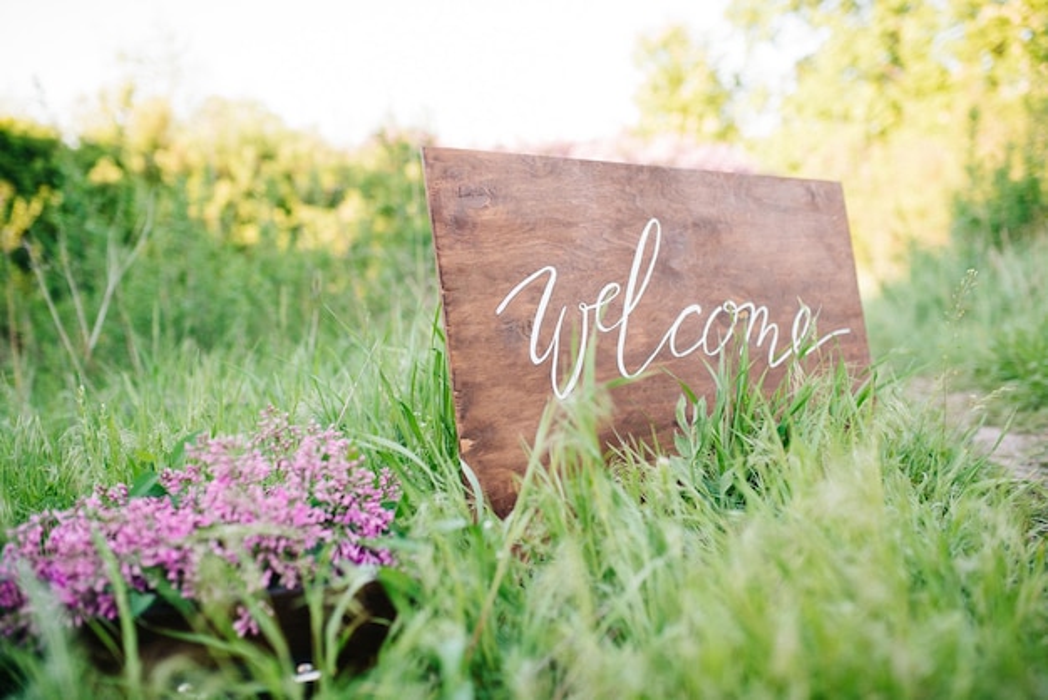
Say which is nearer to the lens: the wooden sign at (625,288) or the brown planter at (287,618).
brown planter
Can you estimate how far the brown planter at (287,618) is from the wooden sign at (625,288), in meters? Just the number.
0.631
